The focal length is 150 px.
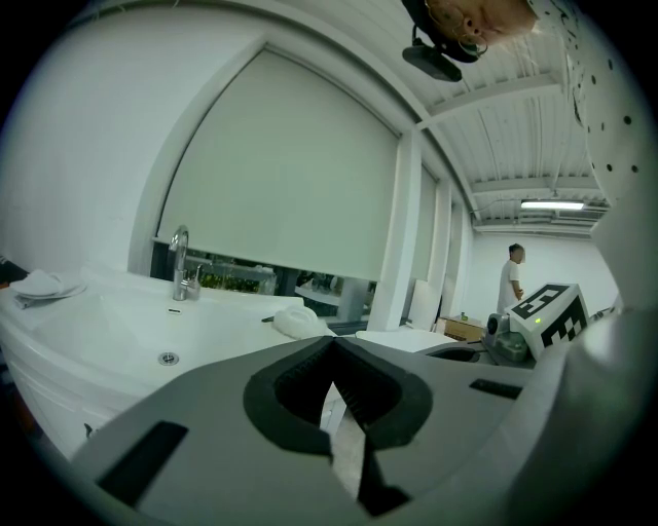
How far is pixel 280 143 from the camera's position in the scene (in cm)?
76.2

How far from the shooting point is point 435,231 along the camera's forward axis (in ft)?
6.32

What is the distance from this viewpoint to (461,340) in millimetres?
1272

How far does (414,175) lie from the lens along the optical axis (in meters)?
1.31

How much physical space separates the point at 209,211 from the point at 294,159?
0.56 meters

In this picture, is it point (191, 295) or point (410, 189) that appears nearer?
point (191, 295)

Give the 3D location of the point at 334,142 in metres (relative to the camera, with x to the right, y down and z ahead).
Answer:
(0.022, -0.846, 0.961)

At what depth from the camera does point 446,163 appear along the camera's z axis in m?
1.75

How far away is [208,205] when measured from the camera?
61.6 centimetres

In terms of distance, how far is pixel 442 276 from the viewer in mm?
1791

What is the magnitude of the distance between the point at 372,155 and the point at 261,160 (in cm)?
94.0

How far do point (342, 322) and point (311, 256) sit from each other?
950 mm

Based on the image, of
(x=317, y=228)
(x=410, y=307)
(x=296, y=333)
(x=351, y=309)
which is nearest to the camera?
(x=296, y=333)

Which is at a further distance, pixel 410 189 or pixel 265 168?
pixel 410 189

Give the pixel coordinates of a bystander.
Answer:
(511,272)

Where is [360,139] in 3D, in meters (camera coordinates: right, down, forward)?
(0.239, -1.000, 1.086)

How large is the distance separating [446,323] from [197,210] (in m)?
2.38

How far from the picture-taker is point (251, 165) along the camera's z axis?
0.70m
